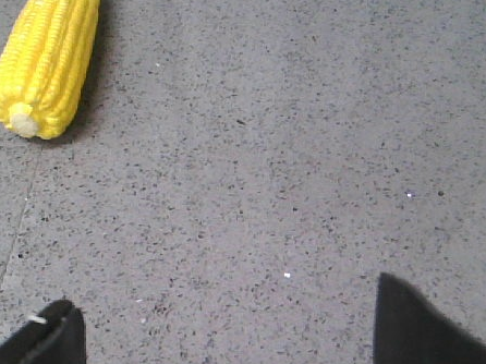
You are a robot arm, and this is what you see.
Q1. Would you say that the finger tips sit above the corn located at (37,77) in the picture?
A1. No.

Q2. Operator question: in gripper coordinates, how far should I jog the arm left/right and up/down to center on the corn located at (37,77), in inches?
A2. The gripper should go 4.3 inches to the left and 0.9 inches up.

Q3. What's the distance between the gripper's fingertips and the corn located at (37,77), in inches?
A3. Distance is 9.3 inches.

